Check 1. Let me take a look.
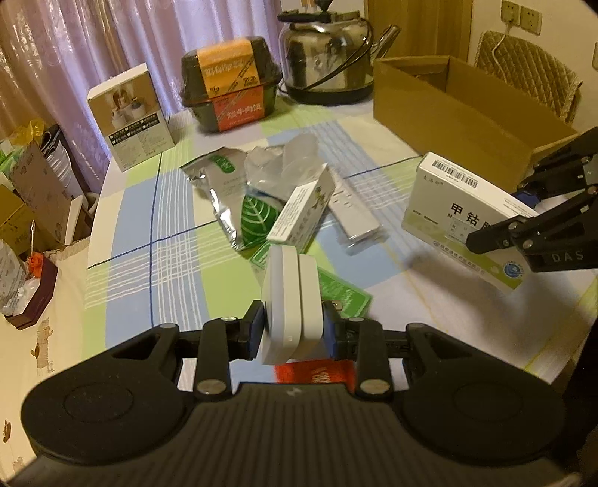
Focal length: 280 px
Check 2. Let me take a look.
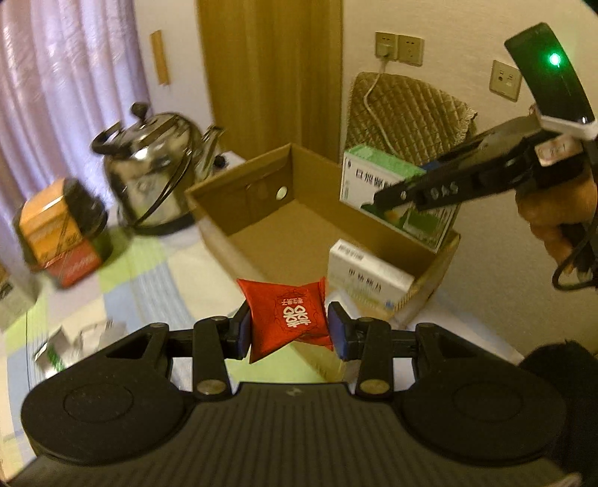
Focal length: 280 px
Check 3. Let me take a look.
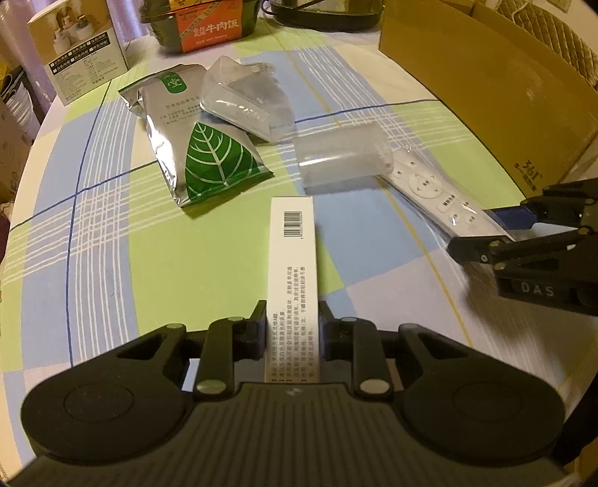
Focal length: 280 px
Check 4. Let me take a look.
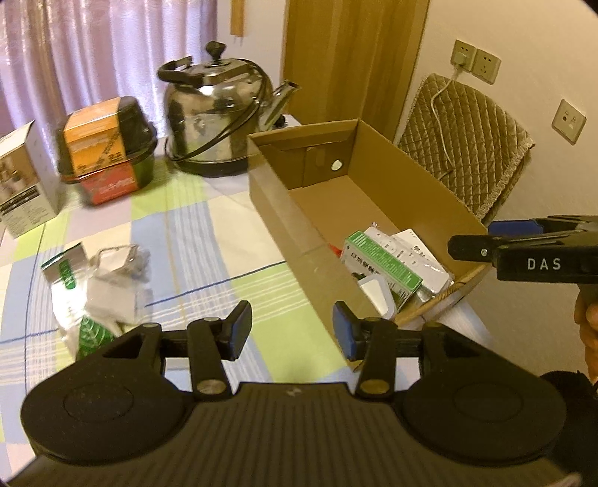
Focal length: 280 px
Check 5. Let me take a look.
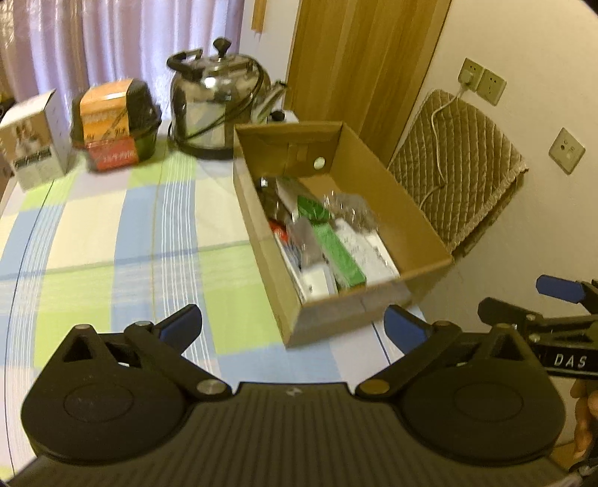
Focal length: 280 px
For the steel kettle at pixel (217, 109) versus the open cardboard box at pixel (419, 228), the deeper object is the steel kettle.
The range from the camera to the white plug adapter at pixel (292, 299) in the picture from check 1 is 13.3 cm.
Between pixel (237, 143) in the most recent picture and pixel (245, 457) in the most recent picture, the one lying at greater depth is pixel (237, 143) in the most recent picture.
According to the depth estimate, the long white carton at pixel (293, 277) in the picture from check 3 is 14.2 cm from the camera.
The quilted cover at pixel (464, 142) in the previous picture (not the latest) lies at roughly 66.9 cm from the camera.
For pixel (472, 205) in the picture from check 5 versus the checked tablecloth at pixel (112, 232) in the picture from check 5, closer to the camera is the checked tablecloth at pixel (112, 232) in the picture from check 5.
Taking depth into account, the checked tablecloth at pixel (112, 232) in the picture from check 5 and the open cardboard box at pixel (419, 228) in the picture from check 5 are 49.4 cm apart.
